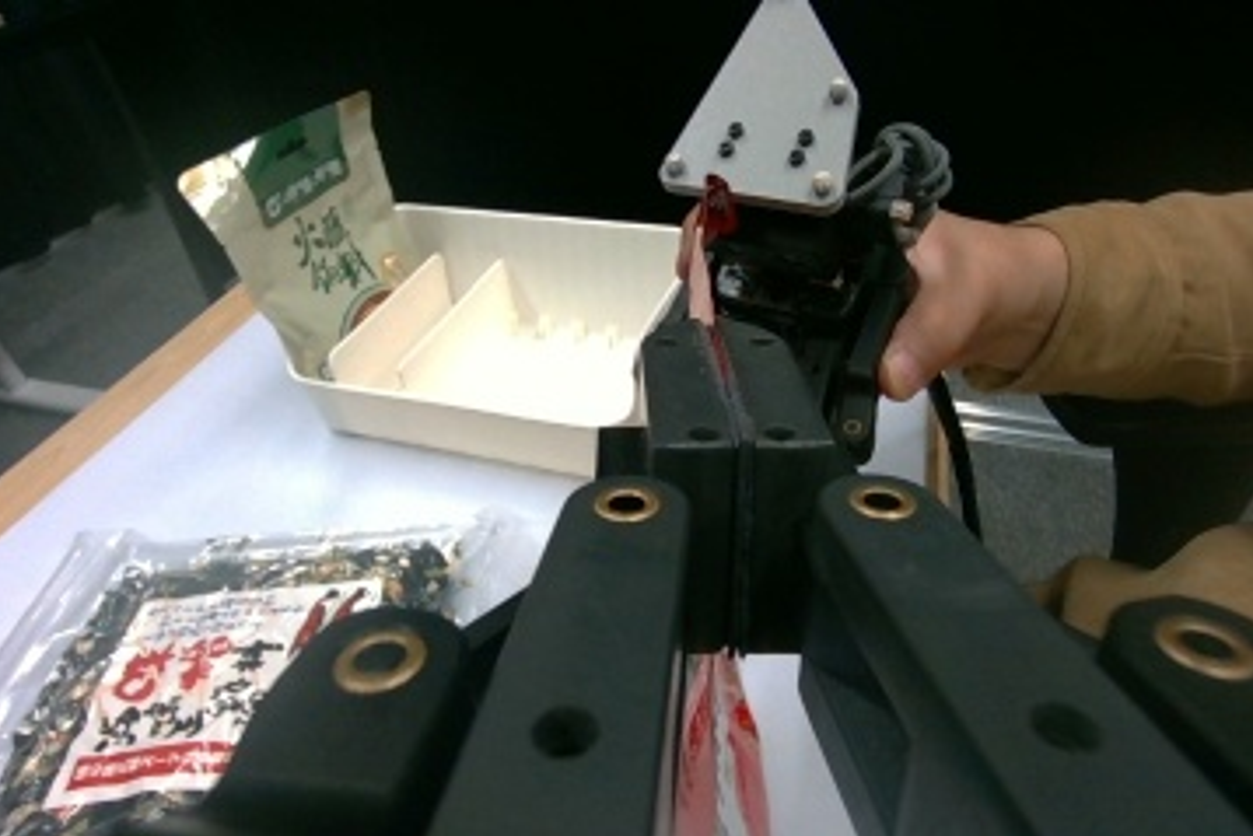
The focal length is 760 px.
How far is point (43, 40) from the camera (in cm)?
117.9
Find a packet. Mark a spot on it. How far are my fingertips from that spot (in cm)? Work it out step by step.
Where the fingertips would meet: pixel (692, 387), depth ≈ 10.8 cm
Packet: pixel (288, 197), depth ≈ 42.8 cm
Ahead = object depth - fingertip depth = 42.8 - 10.8 = 32.0 cm
Right of the fingertips ≈ -21.4 cm
Down from the fingertips ≈ -12.2 cm
Total distance = √(ahead² + right² + down²) = √(32.0² + (-21.4)² + (-12.2)²) = 40.4 cm
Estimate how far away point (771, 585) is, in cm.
8.9
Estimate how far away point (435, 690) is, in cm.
5.7
